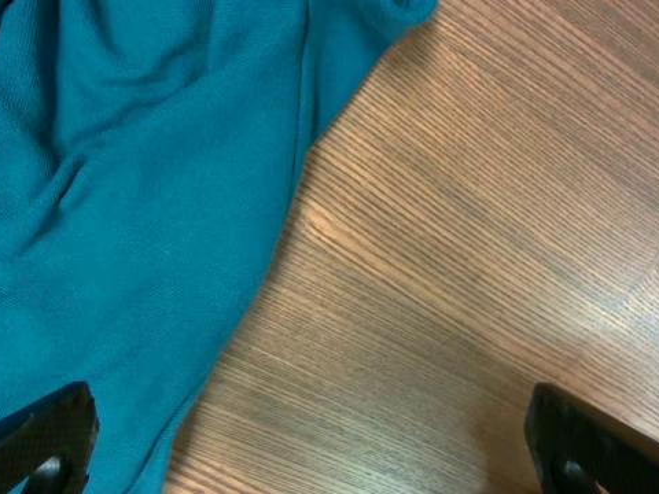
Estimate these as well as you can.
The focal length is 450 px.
Does the surface at (14, 162) appear closer to the camera than the surface at (228, 468) in this picture? Answer yes or no.
=> yes
whats closer to the camera the surface at (63, 58) or the surface at (655, 353)
Answer in a sentence.
=> The surface at (63, 58) is the nearer one.
What's the as-the-crow-flies distance from the surface at (8, 463) to the surface at (394, 460)? Tell me briefly.
=> 19.9 centimetres or so.
I'd like to know which is nearer the camera: the surface at (8, 463) or the surface at (36, 129). Answer in a sentence.
=> The surface at (8, 463) is nearer.
Need depth of the surface at (394, 460) from the camera. Tell me briefly.
=> 23.1 centimetres, roughly.
Next, the distance between the surface at (63, 58) and the surface at (228, 468). Tell me briefly.
=> Approximately 19.4 centimetres.
Could you tell me how far apart the surface at (14, 162) and the surface at (36, 129) really are? Answer in a sentence.
=> I'd say 1.5 centimetres.
